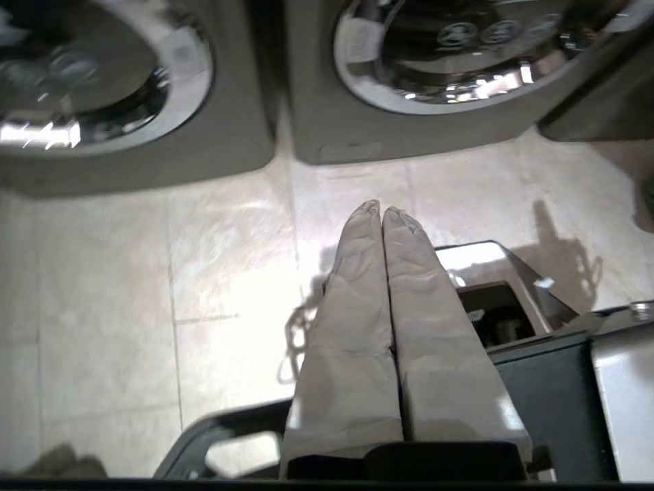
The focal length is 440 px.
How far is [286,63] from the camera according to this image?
78.0cm

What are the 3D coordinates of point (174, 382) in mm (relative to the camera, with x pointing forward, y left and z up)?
(1186, 399, -358)

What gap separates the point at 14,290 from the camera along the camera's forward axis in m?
1.182

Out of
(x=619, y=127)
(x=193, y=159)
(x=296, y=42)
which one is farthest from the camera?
(x=619, y=127)

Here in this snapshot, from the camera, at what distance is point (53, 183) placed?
1068 mm

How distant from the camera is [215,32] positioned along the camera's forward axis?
64.5cm

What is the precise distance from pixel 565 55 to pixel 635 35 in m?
0.179

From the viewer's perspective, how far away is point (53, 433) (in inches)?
45.56

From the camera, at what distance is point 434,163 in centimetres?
131.2

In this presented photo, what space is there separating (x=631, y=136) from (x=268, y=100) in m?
1.104

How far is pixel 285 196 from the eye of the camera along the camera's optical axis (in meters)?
1.273

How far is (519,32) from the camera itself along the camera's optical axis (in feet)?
2.477

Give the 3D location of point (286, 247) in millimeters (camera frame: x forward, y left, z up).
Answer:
(1254, 111, -6)

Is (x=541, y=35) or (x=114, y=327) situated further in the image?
(x=114, y=327)

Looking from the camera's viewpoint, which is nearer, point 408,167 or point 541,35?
point 541,35

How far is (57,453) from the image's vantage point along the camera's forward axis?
1.149 m

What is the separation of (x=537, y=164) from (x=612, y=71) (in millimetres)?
375

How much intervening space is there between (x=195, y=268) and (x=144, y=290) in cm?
14.6

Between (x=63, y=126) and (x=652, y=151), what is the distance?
158.0 cm

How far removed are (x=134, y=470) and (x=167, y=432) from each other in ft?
0.383

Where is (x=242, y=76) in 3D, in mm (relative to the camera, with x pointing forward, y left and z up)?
(772, 143, 288)

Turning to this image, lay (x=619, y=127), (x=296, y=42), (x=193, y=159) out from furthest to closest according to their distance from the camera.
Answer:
(x=619, y=127) → (x=193, y=159) → (x=296, y=42)

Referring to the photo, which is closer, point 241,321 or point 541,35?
point 541,35
